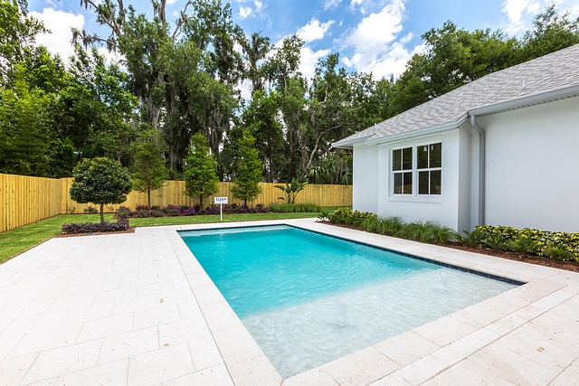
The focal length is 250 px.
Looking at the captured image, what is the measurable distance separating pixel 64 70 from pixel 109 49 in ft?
11.6

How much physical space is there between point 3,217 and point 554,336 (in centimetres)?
1163

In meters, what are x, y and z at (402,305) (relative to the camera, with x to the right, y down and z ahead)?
(1.40, 1.41, 3.11)

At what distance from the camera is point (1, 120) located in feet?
30.0

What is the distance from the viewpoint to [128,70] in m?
17.3

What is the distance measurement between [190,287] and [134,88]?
1916 centimetres

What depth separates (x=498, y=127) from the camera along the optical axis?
5.83 m

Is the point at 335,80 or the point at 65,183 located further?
the point at 335,80

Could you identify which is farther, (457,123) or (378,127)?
(378,127)

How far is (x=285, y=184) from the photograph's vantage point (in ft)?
55.7

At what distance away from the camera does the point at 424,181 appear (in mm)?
6977

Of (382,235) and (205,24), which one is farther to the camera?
(205,24)

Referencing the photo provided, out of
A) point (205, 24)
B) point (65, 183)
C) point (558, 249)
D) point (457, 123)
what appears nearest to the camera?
point (558, 249)

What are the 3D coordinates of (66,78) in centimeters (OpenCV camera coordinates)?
(-1276, -658, 1431)

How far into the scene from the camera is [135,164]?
11766 millimetres

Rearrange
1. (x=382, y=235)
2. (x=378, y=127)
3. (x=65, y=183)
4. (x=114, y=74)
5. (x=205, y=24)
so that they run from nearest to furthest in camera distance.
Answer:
(x=382, y=235) → (x=378, y=127) → (x=65, y=183) → (x=114, y=74) → (x=205, y=24)

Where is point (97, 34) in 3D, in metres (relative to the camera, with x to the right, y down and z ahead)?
(-13.04, -10.74, 16.97)

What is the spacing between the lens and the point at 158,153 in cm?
1212

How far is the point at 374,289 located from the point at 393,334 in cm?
126

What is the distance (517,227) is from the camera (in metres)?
5.46

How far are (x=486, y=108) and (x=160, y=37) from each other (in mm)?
19099

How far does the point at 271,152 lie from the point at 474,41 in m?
14.9

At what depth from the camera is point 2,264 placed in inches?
167
